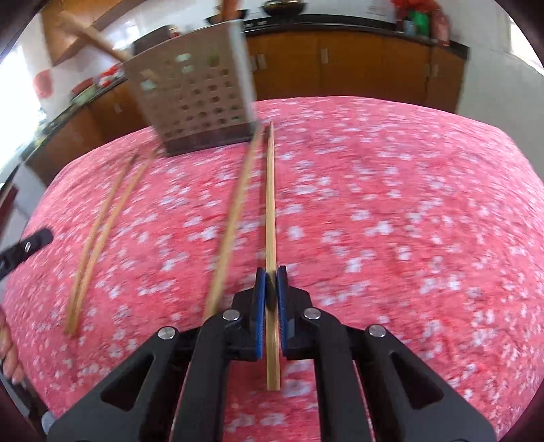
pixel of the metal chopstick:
No metal chopstick in view.
